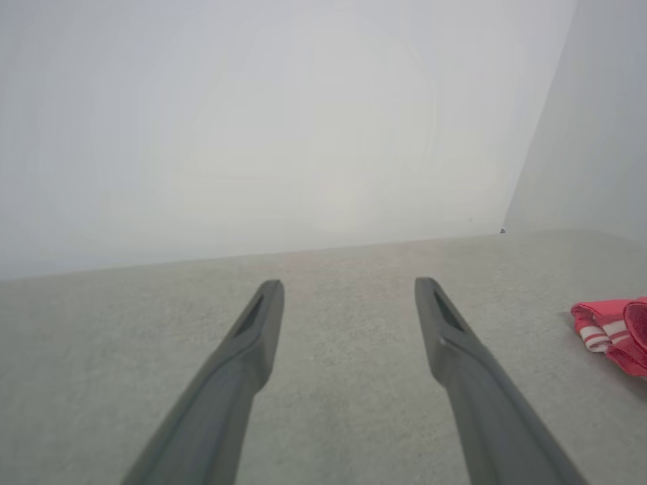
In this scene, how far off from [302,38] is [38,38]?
0.280m

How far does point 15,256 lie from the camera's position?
447 millimetres

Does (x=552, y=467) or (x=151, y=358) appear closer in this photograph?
(x=552, y=467)

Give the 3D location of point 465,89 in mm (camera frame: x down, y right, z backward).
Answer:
(-253, 234, -531)

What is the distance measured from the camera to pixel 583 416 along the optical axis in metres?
0.186

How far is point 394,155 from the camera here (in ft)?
1.801

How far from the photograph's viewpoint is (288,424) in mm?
178

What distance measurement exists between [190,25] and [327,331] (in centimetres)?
37.4

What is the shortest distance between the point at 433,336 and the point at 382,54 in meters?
0.483

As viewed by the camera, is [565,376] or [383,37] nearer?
[565,376]

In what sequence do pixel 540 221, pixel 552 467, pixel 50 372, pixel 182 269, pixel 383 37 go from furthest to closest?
1. pixel 540 221
2. pixel 383 37
3. pixel 182 269
4. pixel 50 372
5. pixel 552 467

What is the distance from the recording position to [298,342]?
9.15 inches

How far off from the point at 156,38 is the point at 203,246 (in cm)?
26.9

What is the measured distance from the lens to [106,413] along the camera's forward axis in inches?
7.15

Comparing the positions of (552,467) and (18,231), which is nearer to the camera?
(552,467)

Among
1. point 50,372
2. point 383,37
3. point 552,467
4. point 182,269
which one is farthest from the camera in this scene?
point 383,37

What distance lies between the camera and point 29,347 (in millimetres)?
224

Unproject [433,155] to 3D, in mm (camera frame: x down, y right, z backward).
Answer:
(-154, 194, -571)

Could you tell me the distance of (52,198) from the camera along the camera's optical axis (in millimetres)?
433

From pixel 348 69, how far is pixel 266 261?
0.991 ft

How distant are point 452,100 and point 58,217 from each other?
23.37 inches

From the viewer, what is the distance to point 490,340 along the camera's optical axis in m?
0.241

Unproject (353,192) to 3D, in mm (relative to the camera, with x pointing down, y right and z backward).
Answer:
(-83, 51, -556)
